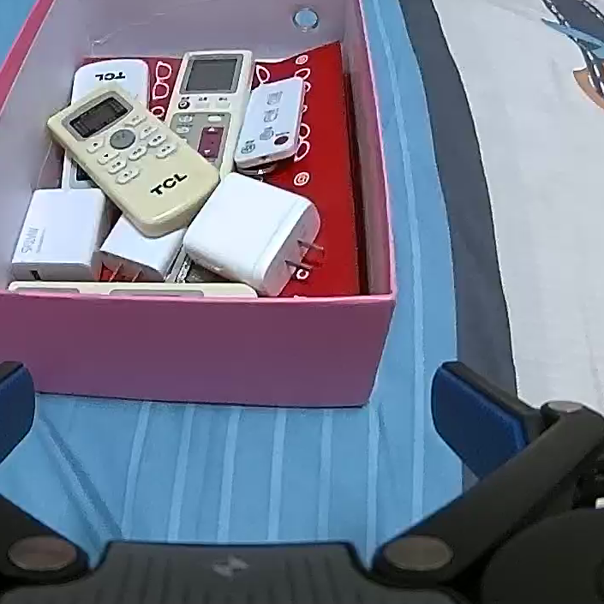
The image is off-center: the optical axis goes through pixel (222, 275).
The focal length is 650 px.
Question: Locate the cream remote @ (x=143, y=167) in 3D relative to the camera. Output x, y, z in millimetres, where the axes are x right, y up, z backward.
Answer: (-49, 34, -378)

